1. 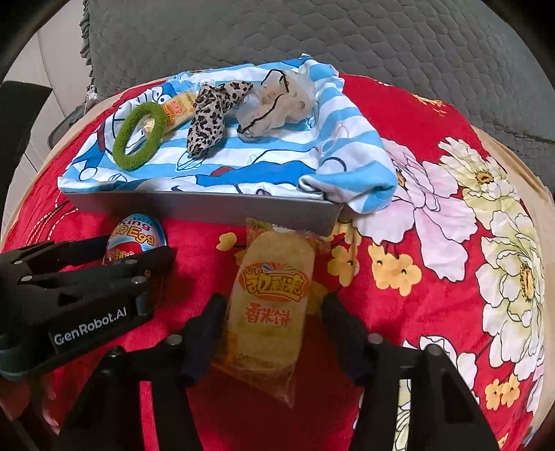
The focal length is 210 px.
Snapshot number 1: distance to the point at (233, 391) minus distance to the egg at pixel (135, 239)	-2.6 cm.
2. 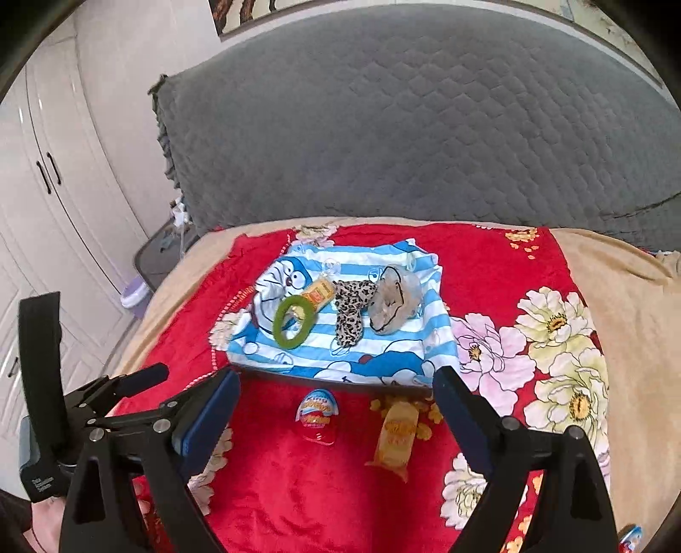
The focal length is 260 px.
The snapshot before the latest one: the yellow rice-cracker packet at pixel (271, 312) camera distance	9.8 cm.
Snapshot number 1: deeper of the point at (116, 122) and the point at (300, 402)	The point at (116, 122).
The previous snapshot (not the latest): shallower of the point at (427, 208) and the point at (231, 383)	The point at (231, 383).
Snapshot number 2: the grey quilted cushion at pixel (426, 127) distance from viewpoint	48.6 cm.
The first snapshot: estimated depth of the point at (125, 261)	9.2 cm.
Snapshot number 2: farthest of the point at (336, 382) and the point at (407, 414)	The point at (336, 382).
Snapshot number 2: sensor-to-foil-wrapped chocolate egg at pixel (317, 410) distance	30.1 cm.
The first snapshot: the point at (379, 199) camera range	10.4 cm.
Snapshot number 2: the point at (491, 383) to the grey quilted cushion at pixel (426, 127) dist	54.3 cm.
